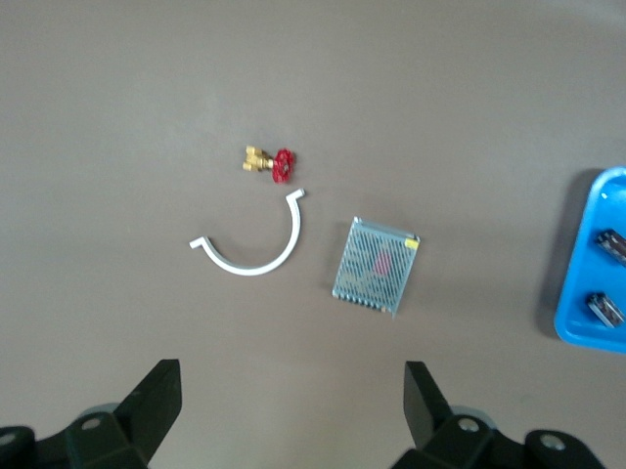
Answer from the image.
lens-to-surface at (347, 332) distance (centimetres) = 62.0
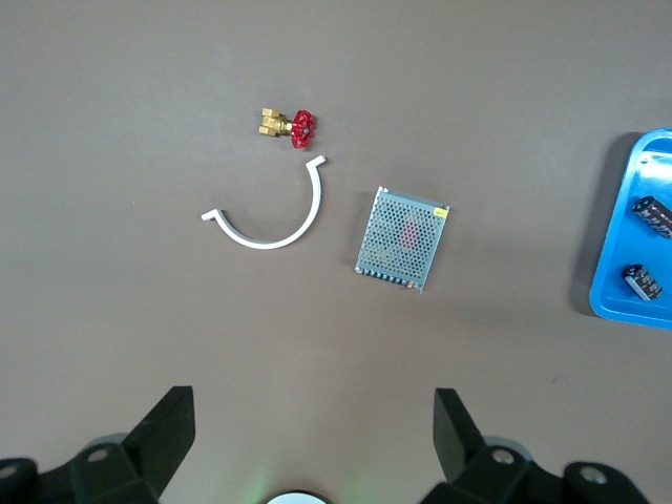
lens-to-surface at (383, 161) distance (centimetres) = 58.1
